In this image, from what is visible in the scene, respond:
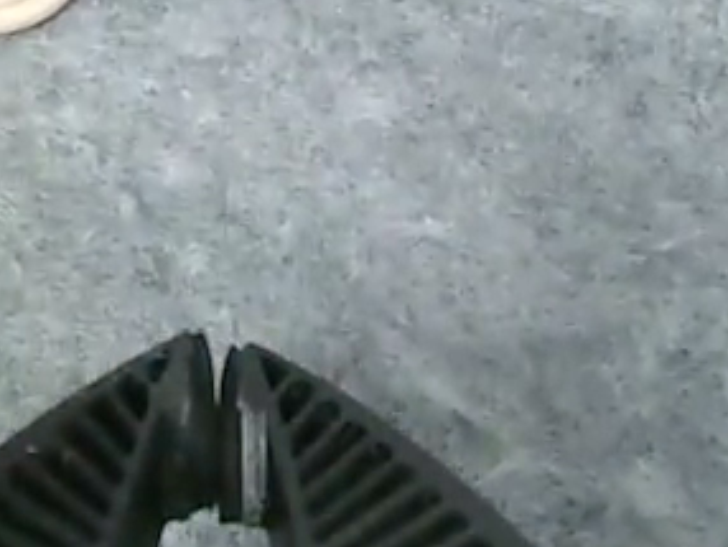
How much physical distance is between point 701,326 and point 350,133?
68mm

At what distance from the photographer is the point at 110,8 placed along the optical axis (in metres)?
0.200

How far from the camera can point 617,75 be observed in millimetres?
214

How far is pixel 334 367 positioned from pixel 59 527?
0.086 metres

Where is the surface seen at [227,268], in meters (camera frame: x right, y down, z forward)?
(-0.022, -0.001, 0.186)

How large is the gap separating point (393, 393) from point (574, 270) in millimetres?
39

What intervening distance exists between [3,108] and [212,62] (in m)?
0.037

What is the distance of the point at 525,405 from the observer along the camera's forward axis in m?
0.188

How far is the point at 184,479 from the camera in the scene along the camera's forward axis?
12.4 centimetres

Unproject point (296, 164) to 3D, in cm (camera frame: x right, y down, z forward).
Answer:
(-1.2, -1.9, 19.5)

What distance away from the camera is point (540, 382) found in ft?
0.622

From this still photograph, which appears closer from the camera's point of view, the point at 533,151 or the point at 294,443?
the point at 294,443

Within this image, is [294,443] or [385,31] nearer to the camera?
[294,443]

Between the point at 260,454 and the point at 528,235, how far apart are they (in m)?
0.089

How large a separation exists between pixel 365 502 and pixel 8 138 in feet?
0.353

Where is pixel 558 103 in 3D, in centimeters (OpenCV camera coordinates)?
(3.5, -3.1, 21.0)

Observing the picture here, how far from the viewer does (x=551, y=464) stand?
185mm

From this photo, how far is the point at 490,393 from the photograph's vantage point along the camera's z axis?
18.7cm

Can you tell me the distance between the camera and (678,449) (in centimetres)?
19.0

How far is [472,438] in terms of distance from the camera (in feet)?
0.604
